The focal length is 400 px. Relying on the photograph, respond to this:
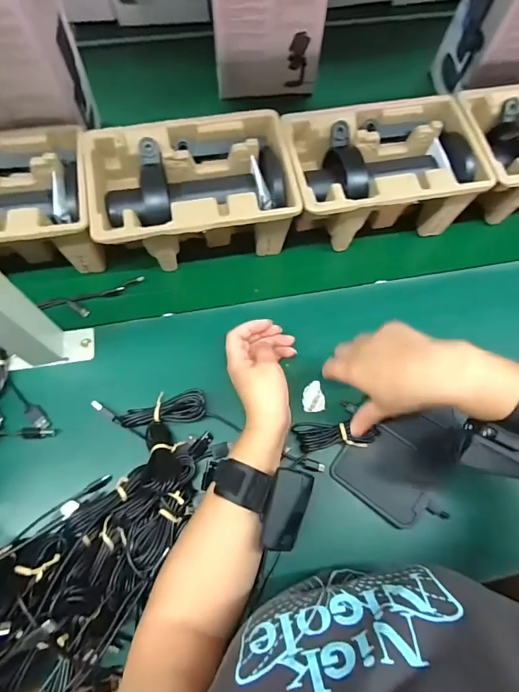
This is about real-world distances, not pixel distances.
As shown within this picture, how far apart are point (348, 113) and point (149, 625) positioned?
571mm

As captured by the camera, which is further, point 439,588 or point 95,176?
point 95,176

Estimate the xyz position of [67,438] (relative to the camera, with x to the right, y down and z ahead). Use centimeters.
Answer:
(-21.4, 10.3, 44.7)

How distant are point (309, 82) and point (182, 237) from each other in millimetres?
336

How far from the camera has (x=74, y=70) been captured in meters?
0.492

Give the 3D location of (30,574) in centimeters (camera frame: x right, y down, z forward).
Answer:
(-18.9, 18.9, 33.0)

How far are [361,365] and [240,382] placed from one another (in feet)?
0.397

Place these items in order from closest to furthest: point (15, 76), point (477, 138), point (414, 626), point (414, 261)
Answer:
point (414, 626)
point (15, 76)
point (477, 138)
point (414, 261)

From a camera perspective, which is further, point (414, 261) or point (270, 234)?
point (414, 261)

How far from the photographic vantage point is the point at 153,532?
0.383m

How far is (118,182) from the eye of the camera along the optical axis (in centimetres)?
48.6

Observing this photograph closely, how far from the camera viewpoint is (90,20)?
25.27 inches

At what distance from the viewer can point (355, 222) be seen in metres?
0.493

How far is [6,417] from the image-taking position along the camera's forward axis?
438 millimetres

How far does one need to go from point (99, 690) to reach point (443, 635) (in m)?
0.295

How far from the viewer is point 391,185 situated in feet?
1.477

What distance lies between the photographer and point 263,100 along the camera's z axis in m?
0.646

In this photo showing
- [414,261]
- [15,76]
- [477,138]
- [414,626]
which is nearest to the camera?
[414,626]

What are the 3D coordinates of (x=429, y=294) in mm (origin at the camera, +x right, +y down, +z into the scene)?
(336, -102, 793)

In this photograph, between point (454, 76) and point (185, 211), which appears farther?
point (454, 76)

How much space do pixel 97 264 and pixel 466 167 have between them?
466 mm

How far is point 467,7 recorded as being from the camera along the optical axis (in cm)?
57.3

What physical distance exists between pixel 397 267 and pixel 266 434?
1.196 ft
